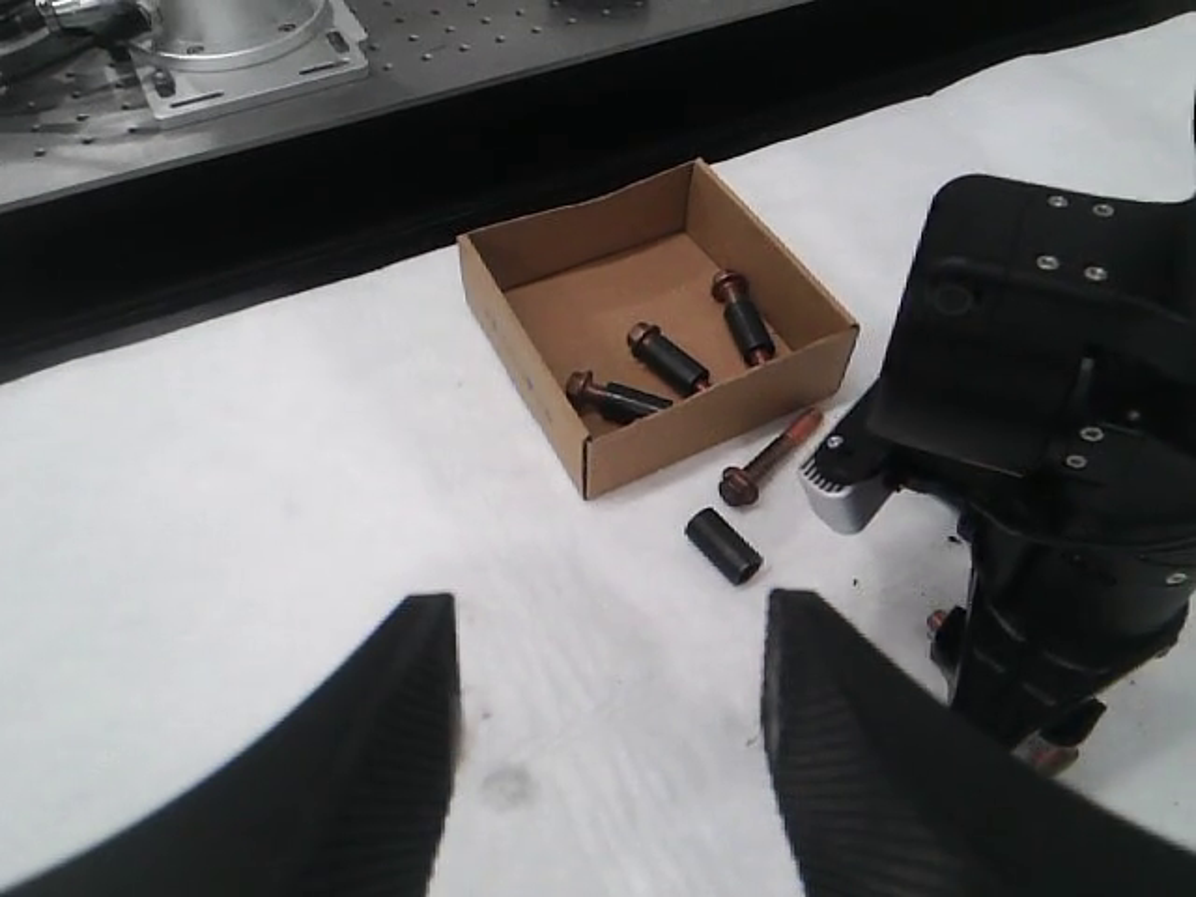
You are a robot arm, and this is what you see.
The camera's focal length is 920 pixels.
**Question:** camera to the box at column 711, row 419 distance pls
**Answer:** 437 mm

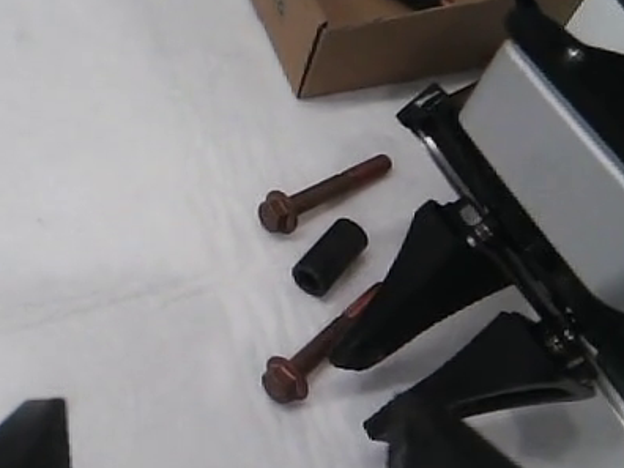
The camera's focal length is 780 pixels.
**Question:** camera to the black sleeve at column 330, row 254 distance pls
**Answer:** 329 mm

